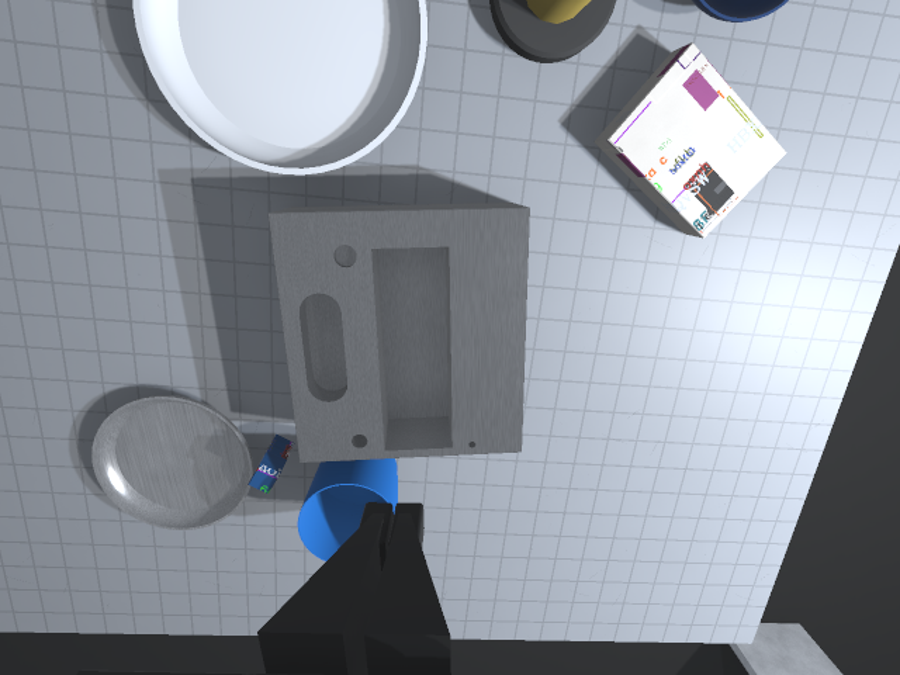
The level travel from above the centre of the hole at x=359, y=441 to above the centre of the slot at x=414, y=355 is 85 mm.
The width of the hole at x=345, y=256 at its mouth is 16 mm.
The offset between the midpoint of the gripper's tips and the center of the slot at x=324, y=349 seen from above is 72 mm.
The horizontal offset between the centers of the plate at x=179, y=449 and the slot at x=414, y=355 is 249 mm.
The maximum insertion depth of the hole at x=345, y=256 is 6 mm.
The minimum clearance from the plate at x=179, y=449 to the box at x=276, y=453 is 7 mm.
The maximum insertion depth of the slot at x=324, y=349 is 21 mm.
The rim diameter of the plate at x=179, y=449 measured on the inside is 133 mm.
